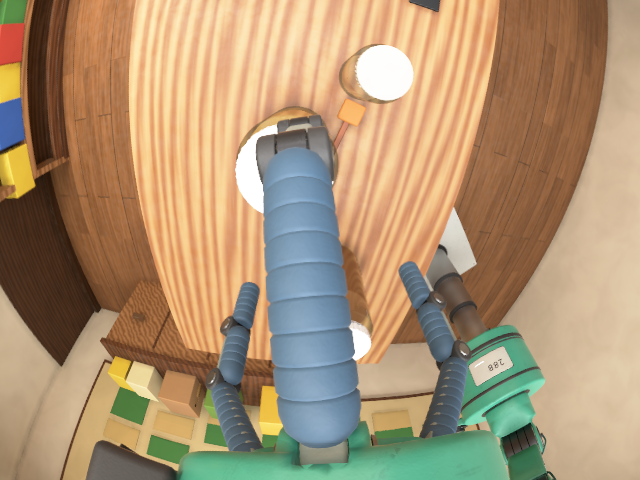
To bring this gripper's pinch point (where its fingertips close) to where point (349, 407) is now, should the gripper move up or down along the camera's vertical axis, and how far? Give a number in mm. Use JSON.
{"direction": "down", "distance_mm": 28}

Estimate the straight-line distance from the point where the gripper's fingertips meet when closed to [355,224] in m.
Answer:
0.55

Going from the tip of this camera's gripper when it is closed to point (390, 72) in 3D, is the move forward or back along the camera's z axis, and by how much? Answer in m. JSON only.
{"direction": "forward", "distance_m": 0.160}

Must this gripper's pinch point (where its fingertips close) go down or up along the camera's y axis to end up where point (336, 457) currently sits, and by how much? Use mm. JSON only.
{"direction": "down", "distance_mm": 39}

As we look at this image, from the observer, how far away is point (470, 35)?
423mm

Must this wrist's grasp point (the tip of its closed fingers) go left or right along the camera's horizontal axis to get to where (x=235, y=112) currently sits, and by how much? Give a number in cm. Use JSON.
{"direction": "left", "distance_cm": 20.1}

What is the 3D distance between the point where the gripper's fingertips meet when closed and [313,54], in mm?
509

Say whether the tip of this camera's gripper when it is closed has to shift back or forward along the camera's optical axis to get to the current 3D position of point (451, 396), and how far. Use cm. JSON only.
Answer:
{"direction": "back", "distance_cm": 8.3}

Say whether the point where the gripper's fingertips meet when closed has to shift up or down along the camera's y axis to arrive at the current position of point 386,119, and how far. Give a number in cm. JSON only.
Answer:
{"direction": "up", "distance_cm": 28.9}

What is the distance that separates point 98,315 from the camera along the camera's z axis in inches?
78.02

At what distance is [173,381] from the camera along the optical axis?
129.3cm

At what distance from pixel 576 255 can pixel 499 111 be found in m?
1.47

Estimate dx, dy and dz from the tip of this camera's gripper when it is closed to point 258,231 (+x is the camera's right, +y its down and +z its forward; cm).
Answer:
(-17.6, -2.4, 54.1)

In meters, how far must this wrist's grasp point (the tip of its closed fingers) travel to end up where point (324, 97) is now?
0.48

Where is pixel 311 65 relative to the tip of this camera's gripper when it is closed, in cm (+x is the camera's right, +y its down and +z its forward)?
(-2.1, -39.0, 31.1)

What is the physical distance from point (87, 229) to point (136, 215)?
0.65 metres

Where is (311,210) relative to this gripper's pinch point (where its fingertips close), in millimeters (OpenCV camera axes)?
(-3, -6, -128)

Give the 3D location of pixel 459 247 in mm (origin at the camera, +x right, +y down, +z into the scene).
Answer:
(811, 44, 1352)

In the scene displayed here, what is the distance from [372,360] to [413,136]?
98.9cm

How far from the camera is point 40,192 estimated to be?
47.02 inches
